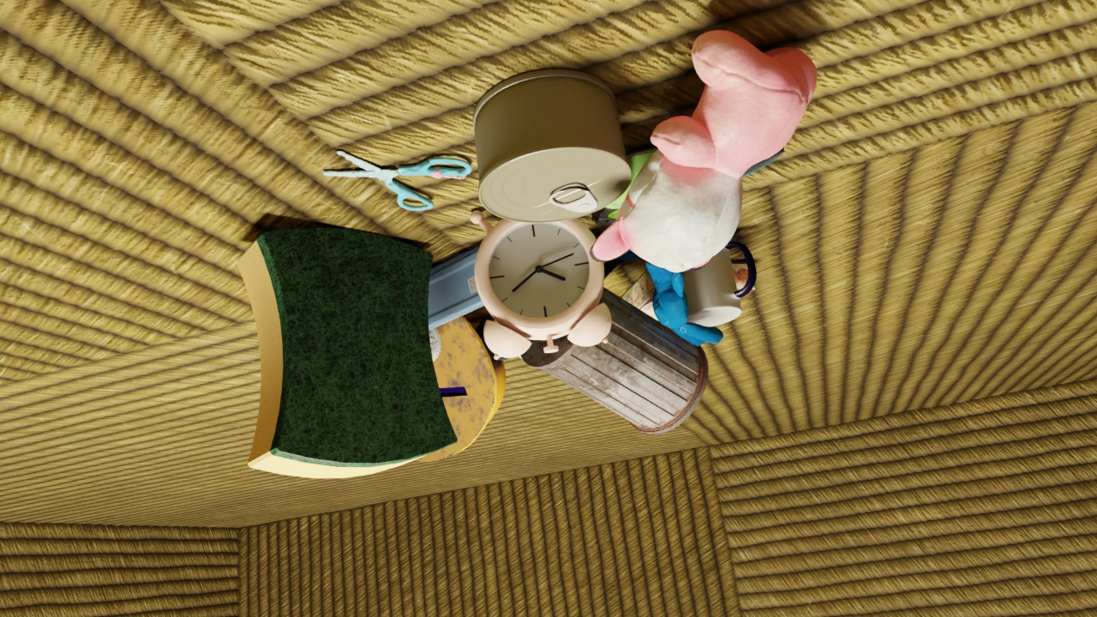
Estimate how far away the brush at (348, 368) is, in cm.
82.4
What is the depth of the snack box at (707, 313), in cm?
110.8
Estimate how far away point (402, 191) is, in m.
0.739
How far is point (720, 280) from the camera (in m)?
0.938
